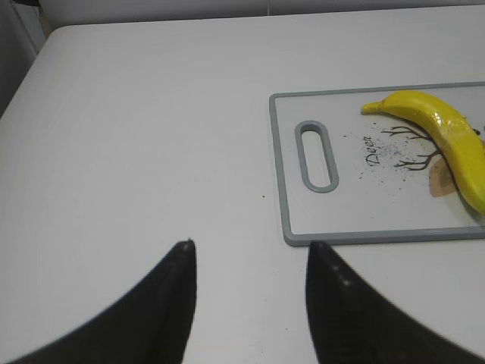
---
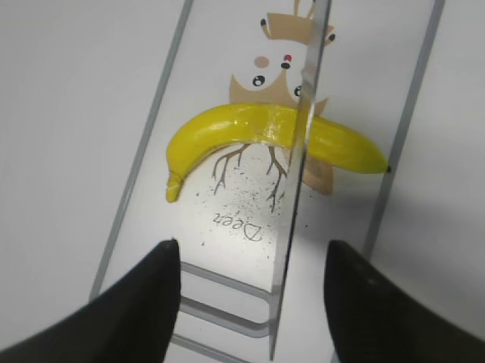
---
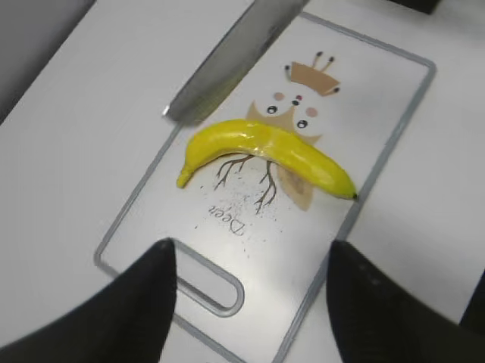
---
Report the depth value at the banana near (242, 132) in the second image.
Roughly 299mm from the viewpoint.
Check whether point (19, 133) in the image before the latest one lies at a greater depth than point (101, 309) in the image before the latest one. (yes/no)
yes
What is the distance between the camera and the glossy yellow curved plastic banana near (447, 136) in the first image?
Depth: 412mm.
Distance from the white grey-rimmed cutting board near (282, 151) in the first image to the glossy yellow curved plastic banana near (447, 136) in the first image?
180mm
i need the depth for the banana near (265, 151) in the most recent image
The depth is 370mm.
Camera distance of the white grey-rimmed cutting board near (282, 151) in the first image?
The white grey-rimmed cutting board near (282, 151) in the first image sits about 444mm away.
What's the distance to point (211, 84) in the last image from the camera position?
Maybe 434mm.
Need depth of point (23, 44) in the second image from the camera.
It's roughly 371mm from the lens.
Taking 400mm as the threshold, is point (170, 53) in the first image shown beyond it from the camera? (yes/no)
yes
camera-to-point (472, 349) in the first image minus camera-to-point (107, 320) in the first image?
by 232mm
